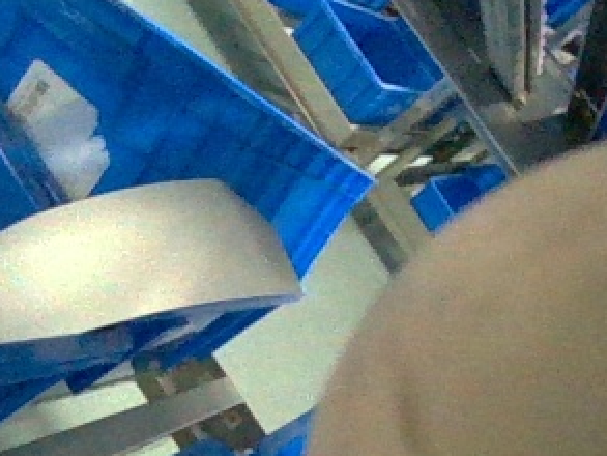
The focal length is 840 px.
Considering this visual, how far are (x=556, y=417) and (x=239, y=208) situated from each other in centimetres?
57.2

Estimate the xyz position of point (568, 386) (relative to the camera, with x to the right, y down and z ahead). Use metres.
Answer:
(0.021, 0.013, 0.064)

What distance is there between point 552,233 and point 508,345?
0.014m

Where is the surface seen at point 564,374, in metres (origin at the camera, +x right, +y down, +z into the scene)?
(0.021, 0.012, 0.065)

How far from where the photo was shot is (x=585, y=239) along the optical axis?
0.245 ft

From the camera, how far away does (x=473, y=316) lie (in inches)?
2.95

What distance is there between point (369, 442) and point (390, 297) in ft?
0.061

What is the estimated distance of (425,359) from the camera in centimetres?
7.6

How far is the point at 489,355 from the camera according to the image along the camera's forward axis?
70 millimetres

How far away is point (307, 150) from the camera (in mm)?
682

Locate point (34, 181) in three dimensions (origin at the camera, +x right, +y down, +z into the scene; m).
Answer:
(-0.189, -0.031, 0.601)

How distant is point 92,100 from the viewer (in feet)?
2.106

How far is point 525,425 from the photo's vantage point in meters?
0.064

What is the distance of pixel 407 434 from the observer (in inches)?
2.83

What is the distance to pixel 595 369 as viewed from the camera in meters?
0.064
